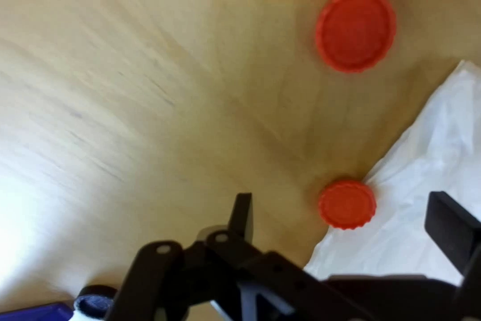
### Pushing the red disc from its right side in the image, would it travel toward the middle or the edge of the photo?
the middle

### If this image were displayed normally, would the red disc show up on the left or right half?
right

